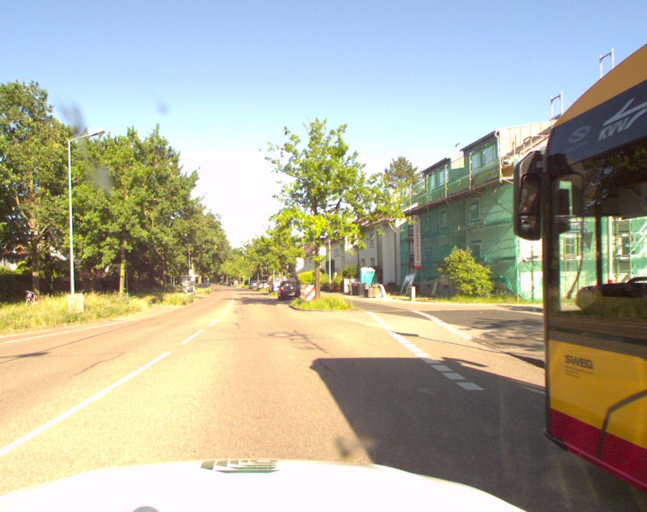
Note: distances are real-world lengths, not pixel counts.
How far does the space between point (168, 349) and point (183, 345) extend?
68 cm

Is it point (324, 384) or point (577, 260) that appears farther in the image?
point (324, 384)

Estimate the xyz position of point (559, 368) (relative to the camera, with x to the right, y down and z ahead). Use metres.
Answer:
(1.73, 0.86, 3.98)

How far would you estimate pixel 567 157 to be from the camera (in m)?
3.94

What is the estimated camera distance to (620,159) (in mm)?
3397

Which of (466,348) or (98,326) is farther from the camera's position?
(98,326)

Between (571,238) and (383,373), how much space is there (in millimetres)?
4553

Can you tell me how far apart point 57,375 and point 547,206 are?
24.8 feet

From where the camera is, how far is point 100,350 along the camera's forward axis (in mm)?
10318

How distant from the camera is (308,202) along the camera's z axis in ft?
86.4

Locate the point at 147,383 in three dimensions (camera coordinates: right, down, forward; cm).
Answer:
(-269, 192, 672)

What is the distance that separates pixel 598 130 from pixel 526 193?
68 centimetres

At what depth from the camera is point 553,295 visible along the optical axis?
163 inches

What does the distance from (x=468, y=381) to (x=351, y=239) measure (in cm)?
1832

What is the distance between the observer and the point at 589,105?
3866mm

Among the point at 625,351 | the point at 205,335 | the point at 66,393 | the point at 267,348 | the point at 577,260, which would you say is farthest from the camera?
the point at 205,335

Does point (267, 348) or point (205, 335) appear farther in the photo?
point (205, 335)

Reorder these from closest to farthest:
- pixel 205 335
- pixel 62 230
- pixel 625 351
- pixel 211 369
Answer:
1. pixel 625 351
2. pixel 211 369
3. pixel 205 335
4. pixel 62 230

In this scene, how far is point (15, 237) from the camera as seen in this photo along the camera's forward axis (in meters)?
31.2

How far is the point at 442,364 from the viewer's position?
891cm

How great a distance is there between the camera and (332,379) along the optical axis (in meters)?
7.42

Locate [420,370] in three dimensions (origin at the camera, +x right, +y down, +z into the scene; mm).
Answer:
(1515, 1910, 8262)

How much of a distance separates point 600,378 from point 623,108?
5.70 ft
